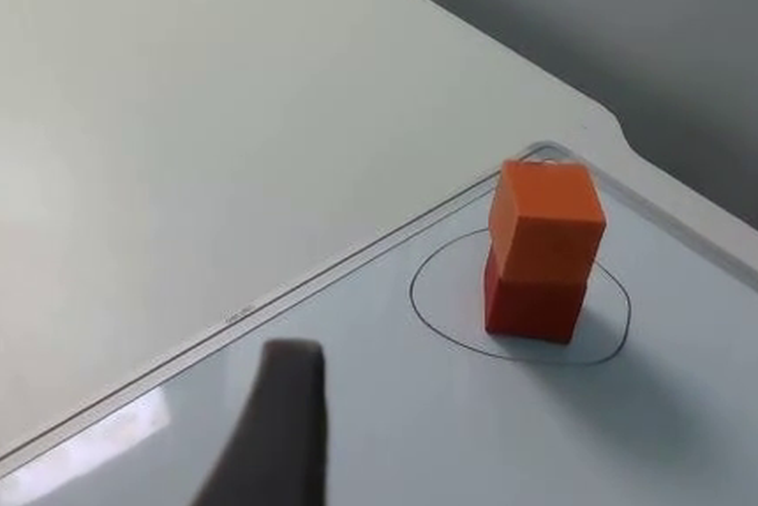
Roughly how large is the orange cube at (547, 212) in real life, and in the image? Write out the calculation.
Physical size ≈ 6.7 cm
Edges: (545, 282), (549, 164)
Size in the image = √((549 - 545)² + (282 - 164)²) = 118 px
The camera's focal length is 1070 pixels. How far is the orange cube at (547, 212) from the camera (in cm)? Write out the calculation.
Depth = focal length × physical size / size in the image = 1070 × 6.7 / 118 = 60.8 cm
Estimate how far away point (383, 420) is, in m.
0.597
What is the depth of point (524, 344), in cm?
64.7
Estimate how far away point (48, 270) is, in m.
0.680
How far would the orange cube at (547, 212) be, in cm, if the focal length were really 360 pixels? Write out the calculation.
Depth = focal length × physical size / size in the image = 360 × 6.7 / 118 = 20.4 cm
